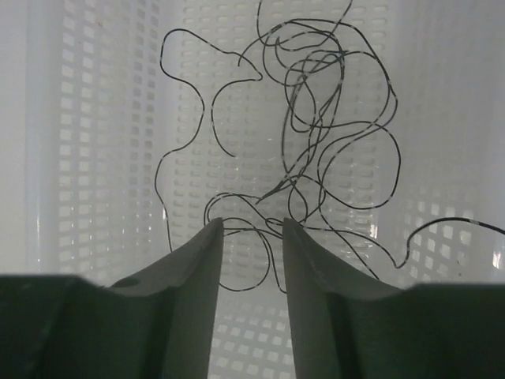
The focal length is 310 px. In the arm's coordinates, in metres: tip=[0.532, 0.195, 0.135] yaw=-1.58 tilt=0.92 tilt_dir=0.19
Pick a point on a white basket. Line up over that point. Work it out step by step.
White basket: at (106, 112)
Spot straight below the gripper: (285, 216)
Gap right in the picture ≈ -0.126 m
Gap up in the picture ≈ 0.080 m
Picture right, in the arm's axes = (cos(yaw), sin(yaw)) = (cos(-1.58), sin(-1.58)) = (-0.009, -1.000)
Picture up, in the arm's axes = (-sin(yaw), cos(yaw)) = (1.000, -0.009)
Move = gap right × picture right + gap up × picture up = -0.126 × (-0.009, -1.000) + 0.080 × (1.000, -0.009) = (0.081, 0.125) m
Target = tip + move = (0.532, 0.195) + (0.081, 0.125) = (0.613, 0.320) m
Distance to move = √(0.081² + 0.125²) = 0.149 m
Lined up before the move (within 0.02 m)? 0.149 ≥ 0.02, so no
